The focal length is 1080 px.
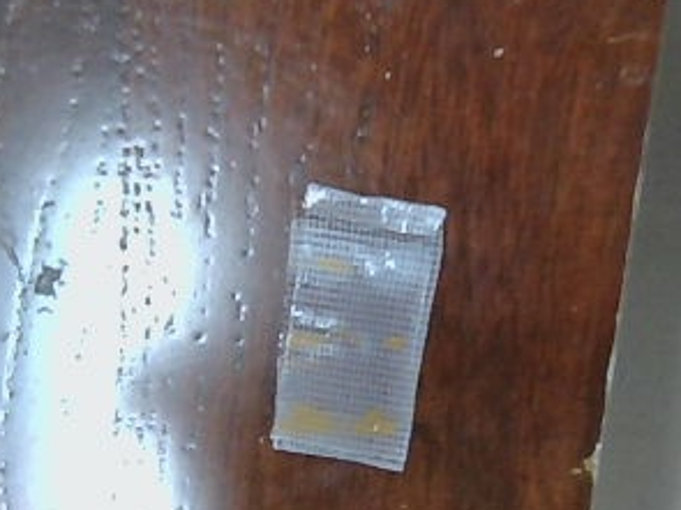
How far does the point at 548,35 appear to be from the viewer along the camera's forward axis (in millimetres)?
231

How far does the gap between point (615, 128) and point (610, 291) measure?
36 millimetres

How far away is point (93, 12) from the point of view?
0.241 metres

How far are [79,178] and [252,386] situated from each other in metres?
0.060

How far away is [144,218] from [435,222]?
0.065 meters

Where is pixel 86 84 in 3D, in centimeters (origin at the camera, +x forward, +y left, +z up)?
(24.3, 5.5, 3.7)

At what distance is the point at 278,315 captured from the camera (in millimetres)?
246

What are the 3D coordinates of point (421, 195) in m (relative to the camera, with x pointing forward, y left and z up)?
(0.239, -0.018, 0.013)

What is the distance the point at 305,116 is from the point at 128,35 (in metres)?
0.042

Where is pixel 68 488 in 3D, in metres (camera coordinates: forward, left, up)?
(0.257, 0.064, -0.055)

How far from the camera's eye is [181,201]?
24.5 cm

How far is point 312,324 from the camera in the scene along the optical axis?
9.62 inches

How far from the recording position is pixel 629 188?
0.233 metres

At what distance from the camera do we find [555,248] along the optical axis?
0.237 m

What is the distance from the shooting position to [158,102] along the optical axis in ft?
0.795

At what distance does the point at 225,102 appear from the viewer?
0.790 feet

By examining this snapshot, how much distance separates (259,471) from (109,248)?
0.062 m

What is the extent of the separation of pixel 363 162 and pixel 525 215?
0.122 ft
